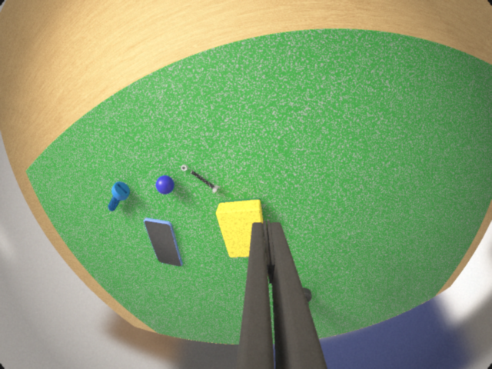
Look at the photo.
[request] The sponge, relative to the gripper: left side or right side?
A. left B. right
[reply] A
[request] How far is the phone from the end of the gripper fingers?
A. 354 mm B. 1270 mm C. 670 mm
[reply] A
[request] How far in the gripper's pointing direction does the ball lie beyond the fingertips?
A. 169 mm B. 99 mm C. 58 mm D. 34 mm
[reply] A
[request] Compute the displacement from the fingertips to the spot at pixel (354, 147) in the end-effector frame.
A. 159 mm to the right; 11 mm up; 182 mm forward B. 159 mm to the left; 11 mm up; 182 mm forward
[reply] A
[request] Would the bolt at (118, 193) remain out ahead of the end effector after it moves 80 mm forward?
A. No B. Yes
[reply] B
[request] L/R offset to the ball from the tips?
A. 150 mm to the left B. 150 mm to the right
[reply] A
